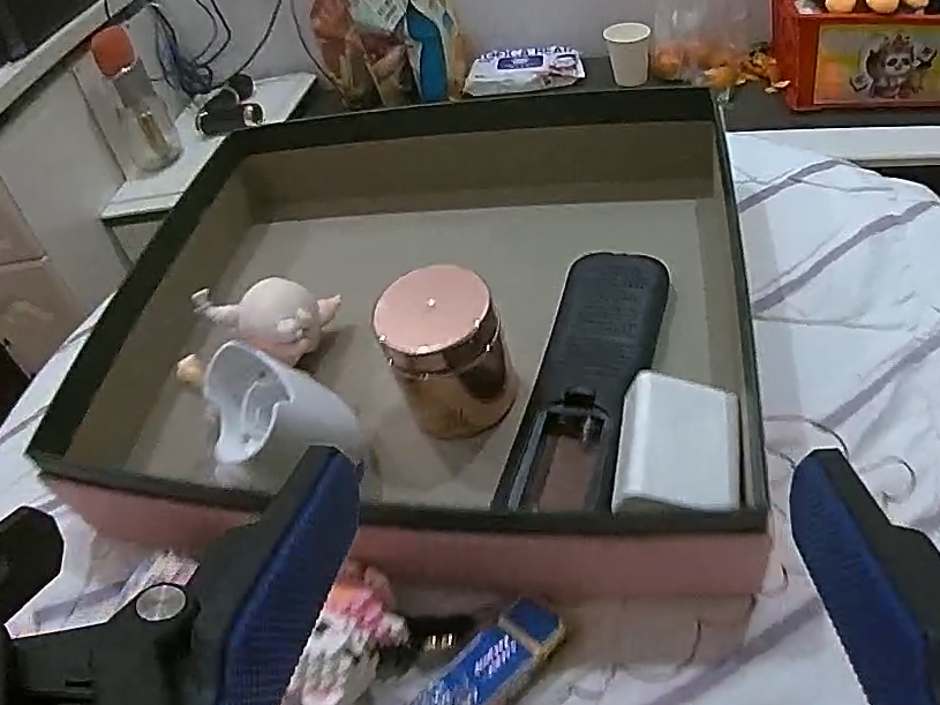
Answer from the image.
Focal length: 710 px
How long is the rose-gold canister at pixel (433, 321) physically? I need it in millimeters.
My estimate is 64mm.

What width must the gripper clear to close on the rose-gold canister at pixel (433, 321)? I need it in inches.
It measures about 1.6in.

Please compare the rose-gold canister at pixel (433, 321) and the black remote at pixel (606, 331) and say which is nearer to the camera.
The closer one is the rose-gold canister.

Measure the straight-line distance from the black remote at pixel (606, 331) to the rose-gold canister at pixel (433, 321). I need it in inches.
They're about 2.8in apart.

